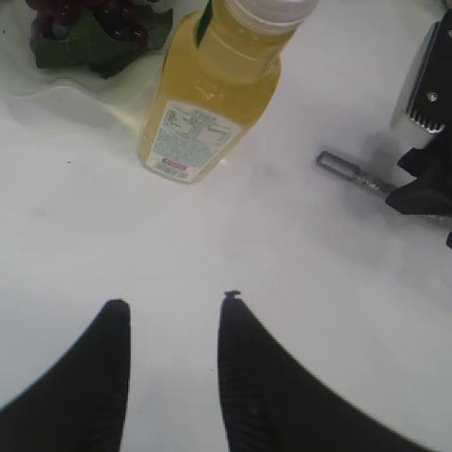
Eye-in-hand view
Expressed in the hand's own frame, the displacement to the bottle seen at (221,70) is 2.3 cm right, 5.6 cm up and 12.7 cm forward.
